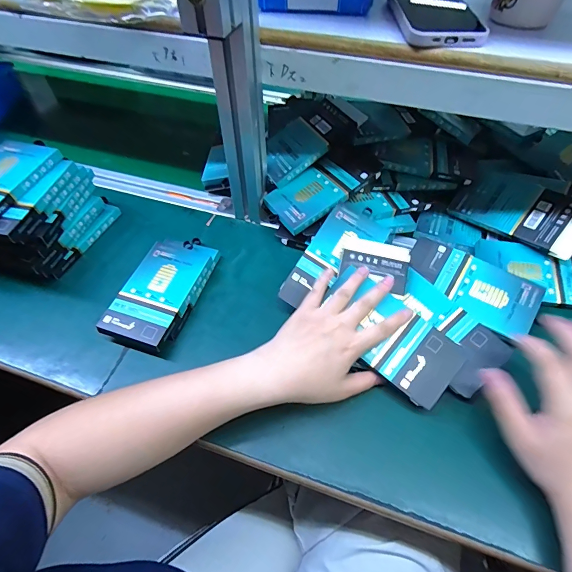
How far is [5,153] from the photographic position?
17.58 inches

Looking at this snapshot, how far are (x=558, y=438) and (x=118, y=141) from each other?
48.41 inches

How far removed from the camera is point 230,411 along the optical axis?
320 mm

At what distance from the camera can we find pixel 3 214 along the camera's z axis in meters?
0.405

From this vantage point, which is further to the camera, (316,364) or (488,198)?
(488,198)

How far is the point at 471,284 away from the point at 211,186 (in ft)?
1.278

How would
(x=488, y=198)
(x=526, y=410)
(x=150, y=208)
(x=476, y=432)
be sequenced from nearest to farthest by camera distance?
(x=526, y=410)
(x=476, y=432)
(x=488, y=198)
(x=150, y=208)

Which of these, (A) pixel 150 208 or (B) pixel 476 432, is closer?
(B) pixel 476 432

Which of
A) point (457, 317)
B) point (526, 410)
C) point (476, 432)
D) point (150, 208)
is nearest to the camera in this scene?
point (526, 410)

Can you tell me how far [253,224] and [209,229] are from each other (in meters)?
0.065

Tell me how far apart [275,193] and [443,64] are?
24.3cm

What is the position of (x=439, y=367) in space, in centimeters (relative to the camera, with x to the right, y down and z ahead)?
(15.6, 8.3, 36.6)

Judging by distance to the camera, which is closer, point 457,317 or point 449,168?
point 457,317

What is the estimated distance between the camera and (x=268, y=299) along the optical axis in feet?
1.484

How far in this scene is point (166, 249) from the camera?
0.467m

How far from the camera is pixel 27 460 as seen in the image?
276 millimetres

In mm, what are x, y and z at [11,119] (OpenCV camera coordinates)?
(-645, -391, 850)

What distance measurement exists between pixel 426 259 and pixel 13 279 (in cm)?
52.9

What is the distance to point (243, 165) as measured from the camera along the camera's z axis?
458mm

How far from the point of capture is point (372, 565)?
1.231 feet

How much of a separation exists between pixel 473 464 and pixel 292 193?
37.3 centimetres

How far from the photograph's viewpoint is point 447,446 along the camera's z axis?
0.361 metres

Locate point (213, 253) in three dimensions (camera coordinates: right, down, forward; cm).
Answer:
(-9.5, -4.2, 47.4)
